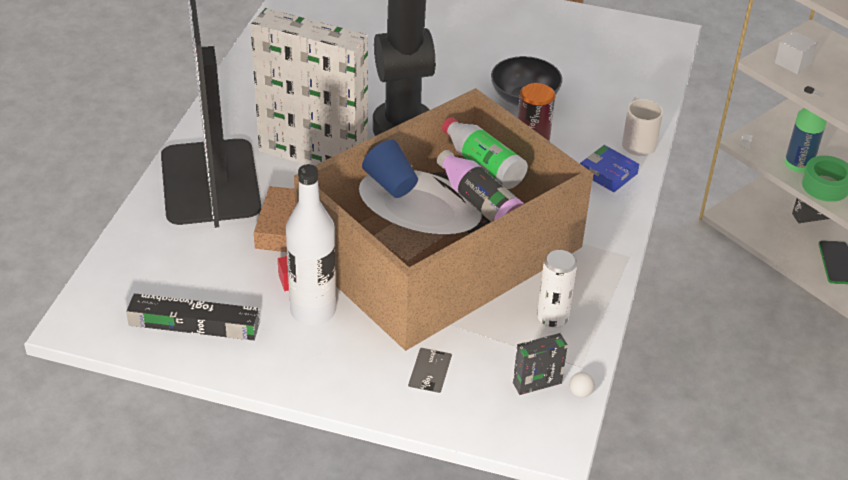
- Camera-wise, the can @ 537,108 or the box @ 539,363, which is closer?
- the box
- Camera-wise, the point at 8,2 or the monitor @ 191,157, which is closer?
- the monitor @ 191,157
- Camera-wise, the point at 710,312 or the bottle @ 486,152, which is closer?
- the bottle @ 486,152
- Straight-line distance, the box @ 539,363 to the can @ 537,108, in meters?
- approx. 0.59 metres
